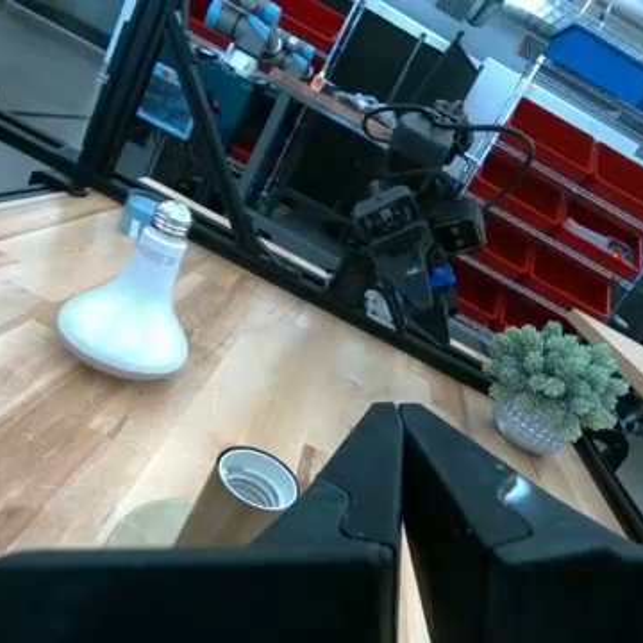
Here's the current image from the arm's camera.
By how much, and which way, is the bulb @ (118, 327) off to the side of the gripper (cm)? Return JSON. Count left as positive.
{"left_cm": 16.5}
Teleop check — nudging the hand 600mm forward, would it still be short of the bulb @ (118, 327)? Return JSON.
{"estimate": false}
